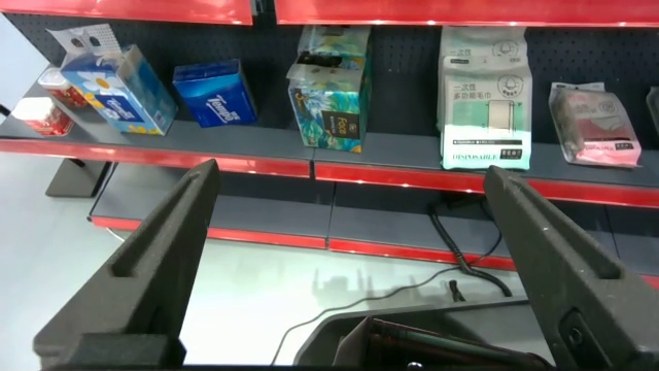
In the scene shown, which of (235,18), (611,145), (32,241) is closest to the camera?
(235,18)

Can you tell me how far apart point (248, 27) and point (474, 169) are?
0.613 meters

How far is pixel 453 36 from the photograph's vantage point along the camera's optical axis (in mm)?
751

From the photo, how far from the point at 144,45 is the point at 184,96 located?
0.970ft

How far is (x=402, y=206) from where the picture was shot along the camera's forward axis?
108.9 centimetres

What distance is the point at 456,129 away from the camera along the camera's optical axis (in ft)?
2.276

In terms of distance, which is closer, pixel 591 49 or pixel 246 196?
pixel 591 49

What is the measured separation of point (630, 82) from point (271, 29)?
84.9 cm

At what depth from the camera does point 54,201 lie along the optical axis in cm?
151.2

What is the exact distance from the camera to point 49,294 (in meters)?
1.308

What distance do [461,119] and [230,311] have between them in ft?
3.080

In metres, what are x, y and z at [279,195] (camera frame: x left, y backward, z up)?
(0.170, -1.143, -0.009)

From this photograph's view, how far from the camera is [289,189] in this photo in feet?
3.768

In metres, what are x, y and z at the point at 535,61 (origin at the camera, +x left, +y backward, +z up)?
(-0.484, -0.793, 0.310)

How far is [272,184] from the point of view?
116.1 centimetres

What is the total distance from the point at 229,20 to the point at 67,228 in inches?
57.73

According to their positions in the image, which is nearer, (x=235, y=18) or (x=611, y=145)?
(x=235, y=18)

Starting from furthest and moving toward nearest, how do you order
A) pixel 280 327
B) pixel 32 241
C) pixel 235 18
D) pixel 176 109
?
pixel 32 241
pixel 280 327
pixel 176 109
pixel 235 18

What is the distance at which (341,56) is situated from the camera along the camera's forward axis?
638 millimetres

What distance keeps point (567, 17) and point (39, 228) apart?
6.233 feet

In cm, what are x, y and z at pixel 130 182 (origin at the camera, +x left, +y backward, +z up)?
(74.5, -125.7, 3.8)

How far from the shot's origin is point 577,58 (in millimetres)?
774

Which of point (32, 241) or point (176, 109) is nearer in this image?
point (176, 109)
